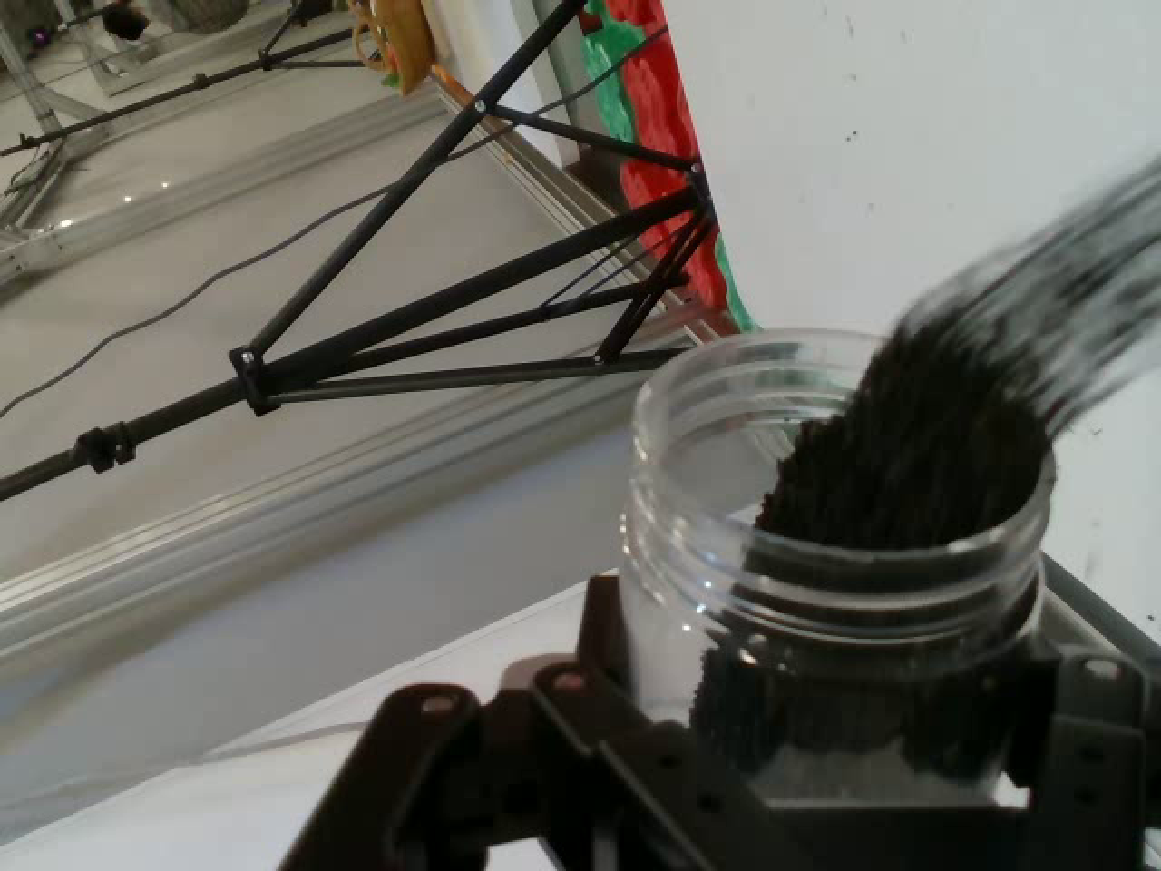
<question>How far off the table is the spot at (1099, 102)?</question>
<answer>approx. 0.000 metres</answer>
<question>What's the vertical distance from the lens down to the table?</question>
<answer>approx. 0.237 metres</answer>
